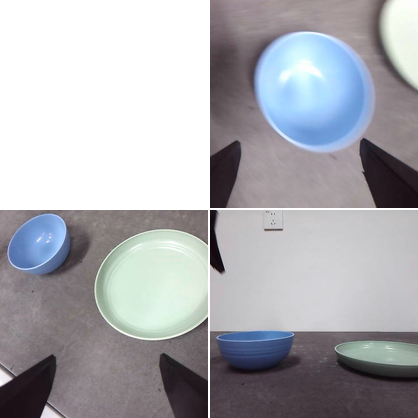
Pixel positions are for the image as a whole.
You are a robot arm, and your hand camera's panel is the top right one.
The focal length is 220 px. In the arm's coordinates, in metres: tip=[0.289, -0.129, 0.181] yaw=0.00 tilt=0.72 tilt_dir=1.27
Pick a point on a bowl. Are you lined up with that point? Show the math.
Bowl: at (315, 91)
Spot straight below the gripper: (270, 156)
Error right in the image ≈ 0.054 m
Error up in the image ≈ 0.084 m
Image right, in the arm's axes = (cos(yaw), sin(yaw)) = (cos(0.00), sin(0.00)) = (1.000, 0.000)
Image up, in the arm's axes = (-sin(yaw), cos(yaw)) = (0.000, 1.000)
Move = error right × image right + error up × image up = 0.054 × (1.000, 0.000) + 0.084 × (0.000, 1.000) = (0.054, 0.084) m
Goal = tip + move = (0.289, -0.129) + (0.054, 0.084) = (0.343, -0.045) m
Length of the move = √(0.054² + 0.084²) = 0.100 m
Lined up (within 0.02 m)? 0.100 ≥ 0.02, so no
